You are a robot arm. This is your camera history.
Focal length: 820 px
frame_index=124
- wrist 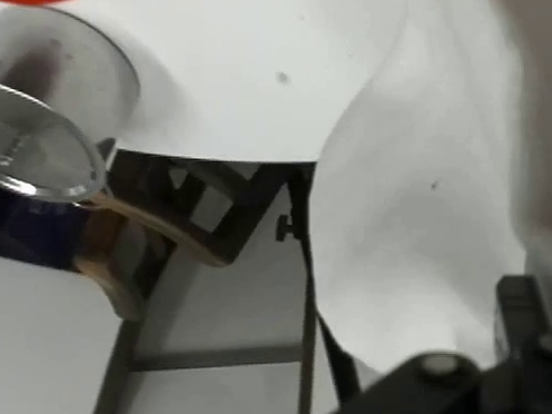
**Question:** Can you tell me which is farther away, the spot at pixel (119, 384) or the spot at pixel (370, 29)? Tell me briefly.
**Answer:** Looks like the spot at pixel (119, 384).

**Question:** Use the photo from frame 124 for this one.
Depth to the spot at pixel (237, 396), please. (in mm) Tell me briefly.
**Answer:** Somewhere near 1118 mm.

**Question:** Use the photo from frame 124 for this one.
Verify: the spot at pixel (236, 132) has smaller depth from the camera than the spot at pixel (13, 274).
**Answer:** yes

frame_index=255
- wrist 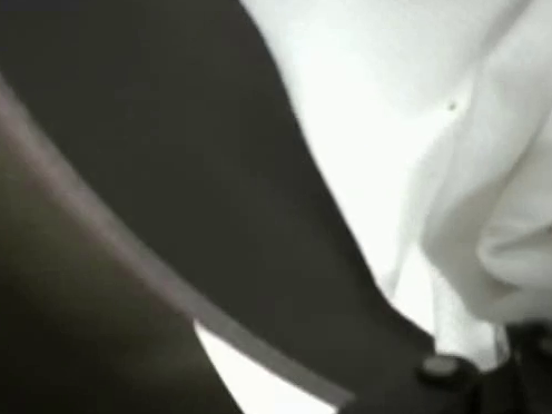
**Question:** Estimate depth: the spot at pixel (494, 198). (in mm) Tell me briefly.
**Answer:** Close to 145 mm.

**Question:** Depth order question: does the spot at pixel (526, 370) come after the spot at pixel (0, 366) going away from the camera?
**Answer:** no

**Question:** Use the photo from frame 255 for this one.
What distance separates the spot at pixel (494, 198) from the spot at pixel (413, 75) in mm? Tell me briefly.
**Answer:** 29 mm

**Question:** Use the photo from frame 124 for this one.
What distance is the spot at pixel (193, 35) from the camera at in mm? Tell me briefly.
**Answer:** 449 mm.

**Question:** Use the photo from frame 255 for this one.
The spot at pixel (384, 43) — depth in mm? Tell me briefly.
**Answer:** It's about 154 mm away.

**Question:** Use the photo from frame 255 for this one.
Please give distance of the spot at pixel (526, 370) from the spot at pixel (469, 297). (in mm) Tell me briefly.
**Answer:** Just about 28 mm.

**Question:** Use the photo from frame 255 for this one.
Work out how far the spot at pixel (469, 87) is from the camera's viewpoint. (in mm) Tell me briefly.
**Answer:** About 151 mm.

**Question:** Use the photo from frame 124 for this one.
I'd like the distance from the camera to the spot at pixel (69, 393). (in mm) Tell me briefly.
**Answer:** Close to 1164 mm.

